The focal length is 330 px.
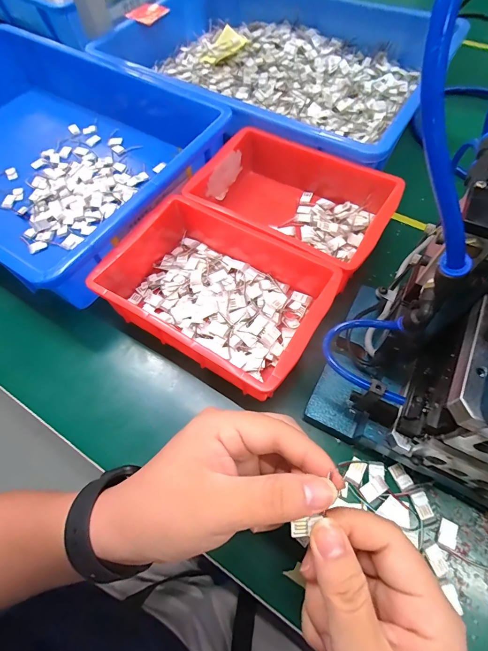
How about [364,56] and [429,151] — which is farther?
[364,56]

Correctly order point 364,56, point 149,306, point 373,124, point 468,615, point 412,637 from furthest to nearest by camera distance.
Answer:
point 364,56
point 373,124
point 149,306
point 468,615
point 412,637

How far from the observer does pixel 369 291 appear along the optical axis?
1.078 ft

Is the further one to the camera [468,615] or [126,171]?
[126,171]

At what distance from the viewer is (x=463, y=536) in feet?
0.819

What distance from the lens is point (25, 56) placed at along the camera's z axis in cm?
48.0

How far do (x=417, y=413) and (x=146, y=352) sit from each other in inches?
9.61

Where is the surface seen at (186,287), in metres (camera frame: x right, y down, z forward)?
(-0.059, -0.039, 0.346)

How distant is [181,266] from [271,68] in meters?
0.356

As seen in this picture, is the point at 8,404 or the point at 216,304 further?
the point at 8,404

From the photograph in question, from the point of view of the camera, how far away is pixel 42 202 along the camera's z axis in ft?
1.315

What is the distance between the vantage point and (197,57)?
0.510 m

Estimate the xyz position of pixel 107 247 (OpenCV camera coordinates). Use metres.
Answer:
(-0.127, -0.073, 0.311)

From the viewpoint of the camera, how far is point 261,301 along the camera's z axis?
0.337 meters

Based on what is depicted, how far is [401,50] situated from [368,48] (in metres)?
0.047

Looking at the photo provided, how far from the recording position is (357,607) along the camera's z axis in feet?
0.512

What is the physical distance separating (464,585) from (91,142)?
0.610 m

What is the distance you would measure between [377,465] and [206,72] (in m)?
0.563

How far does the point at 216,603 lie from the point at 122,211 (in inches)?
18.71

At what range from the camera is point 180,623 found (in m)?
0.367

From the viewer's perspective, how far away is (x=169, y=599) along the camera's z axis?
38.9 cm

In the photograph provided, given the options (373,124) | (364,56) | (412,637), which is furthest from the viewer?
(364,56)

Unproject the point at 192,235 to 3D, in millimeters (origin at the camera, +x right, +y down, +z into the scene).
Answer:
(-59, -103, 382)
